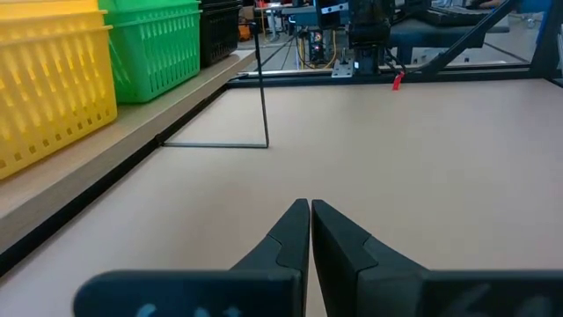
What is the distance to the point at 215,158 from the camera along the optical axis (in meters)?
0.347

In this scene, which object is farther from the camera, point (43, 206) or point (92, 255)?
point (92, 255)

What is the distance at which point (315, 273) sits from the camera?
0.695 feet

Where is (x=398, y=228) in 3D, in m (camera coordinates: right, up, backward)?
(0.094, -0.056, -0.235)

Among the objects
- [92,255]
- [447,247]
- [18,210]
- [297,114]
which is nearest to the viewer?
[18,210]

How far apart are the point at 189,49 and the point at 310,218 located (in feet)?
0.848

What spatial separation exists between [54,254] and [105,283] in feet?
0.973

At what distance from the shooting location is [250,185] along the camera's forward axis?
300mm

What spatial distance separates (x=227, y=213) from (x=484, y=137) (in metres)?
0.293

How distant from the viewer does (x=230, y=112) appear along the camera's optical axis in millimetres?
442

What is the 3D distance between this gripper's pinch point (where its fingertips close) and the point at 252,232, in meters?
0.151

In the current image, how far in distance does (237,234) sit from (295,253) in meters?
0.195

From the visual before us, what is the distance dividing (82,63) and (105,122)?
0.132ft

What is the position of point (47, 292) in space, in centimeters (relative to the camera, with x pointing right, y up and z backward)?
(-18.8, -10.4, -22.4)

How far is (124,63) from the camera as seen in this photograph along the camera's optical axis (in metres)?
0.214

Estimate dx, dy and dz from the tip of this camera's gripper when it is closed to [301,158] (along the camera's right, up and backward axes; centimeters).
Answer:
(1.0, 2.2, -21.7)

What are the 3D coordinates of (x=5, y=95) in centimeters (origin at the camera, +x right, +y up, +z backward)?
(-13.2, 3.1, -13.4)

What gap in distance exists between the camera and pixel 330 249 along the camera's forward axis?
0.075 meters

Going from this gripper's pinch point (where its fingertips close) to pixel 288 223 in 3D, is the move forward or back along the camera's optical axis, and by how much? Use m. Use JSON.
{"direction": "back", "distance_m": 0.027}

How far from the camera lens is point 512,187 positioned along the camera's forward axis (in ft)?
0.839

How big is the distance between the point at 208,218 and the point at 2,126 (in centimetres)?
16.4

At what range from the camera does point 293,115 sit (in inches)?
16.18

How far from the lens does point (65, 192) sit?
0.145 meters

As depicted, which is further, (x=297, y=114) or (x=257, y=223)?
(x=297, y=114)

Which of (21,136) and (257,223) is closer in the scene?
(21,136)

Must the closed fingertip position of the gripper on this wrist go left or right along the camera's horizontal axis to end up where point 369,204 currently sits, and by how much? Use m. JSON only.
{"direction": "right", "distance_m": 0.067}

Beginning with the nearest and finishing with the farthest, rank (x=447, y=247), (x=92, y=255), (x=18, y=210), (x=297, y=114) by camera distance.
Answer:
1. (x=18, y=210)
2. (x=447, y=247)
3. (x=92, y=255)
4. (x=297, y=114)
